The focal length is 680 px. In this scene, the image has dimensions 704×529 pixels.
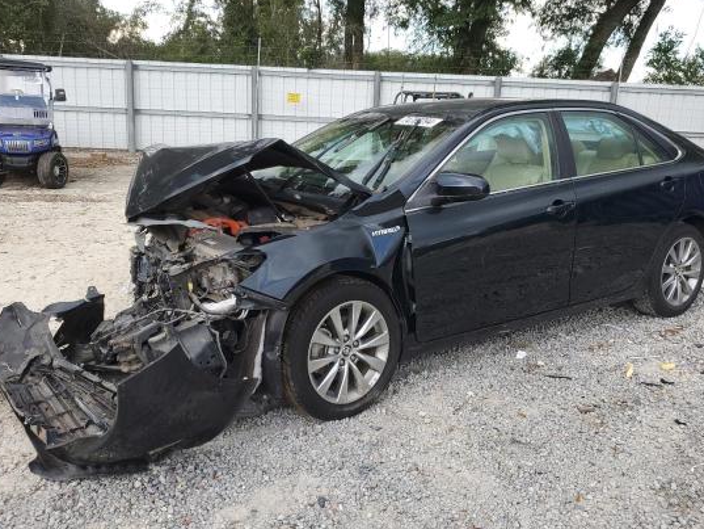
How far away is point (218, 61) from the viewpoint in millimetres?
18767

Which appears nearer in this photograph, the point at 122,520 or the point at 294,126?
the point at 122,520

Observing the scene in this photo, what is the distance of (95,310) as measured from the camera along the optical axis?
4.09 m

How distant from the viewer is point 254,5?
24371 mm

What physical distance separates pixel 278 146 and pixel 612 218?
235cm

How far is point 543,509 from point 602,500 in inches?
11.1

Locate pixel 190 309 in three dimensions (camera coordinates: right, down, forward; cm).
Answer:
(-85, 23, 357)

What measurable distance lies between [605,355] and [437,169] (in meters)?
1.82

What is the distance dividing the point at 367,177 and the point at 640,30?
2170cm

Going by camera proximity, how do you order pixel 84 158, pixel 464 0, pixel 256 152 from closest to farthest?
1. pixel 256 152
2. pixel 84 158
3. pixel 464 0

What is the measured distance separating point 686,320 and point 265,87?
13.1 metres

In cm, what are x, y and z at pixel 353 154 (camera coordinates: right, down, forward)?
(1, -71, 436)

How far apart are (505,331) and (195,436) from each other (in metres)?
2.07

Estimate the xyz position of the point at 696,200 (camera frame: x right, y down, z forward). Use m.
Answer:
(2.56, -0.48, 5.02)

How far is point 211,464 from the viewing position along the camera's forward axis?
10.5ft

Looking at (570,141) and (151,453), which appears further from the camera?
(570,141)

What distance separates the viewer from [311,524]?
2.78m

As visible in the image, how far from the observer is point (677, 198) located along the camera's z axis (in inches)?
192

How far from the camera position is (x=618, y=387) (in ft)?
13.4

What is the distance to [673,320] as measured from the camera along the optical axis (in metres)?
5.17

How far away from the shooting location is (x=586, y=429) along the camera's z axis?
356 centimetres

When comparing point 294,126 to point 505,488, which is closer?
point 505,488

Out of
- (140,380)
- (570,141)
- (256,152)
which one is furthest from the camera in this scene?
(570,141)
